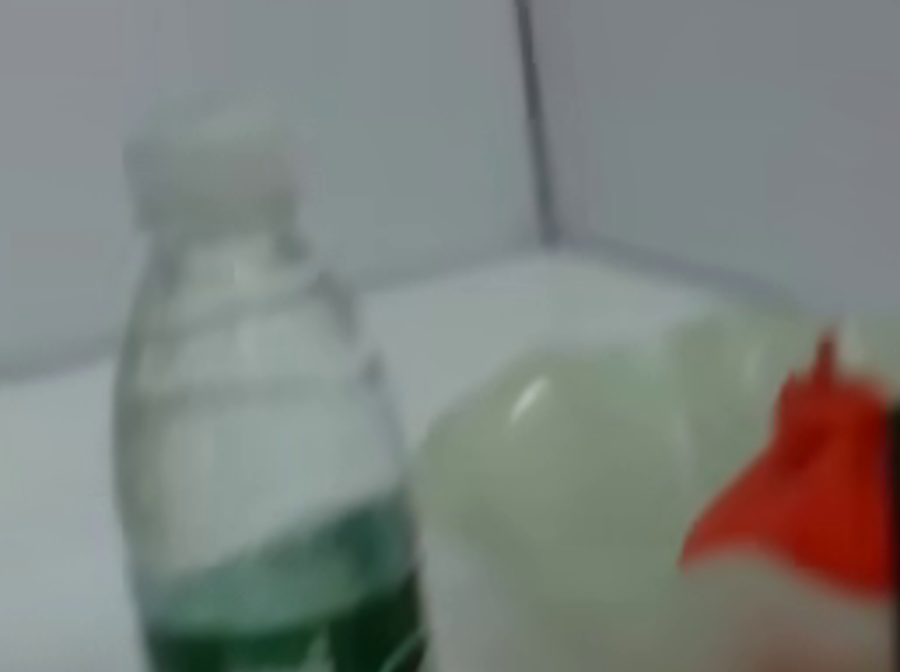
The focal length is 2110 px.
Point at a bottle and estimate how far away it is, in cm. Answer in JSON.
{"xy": [257, 435], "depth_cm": 40.3}
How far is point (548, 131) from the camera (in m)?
1.012
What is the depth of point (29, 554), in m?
0.716
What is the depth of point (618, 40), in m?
0.935
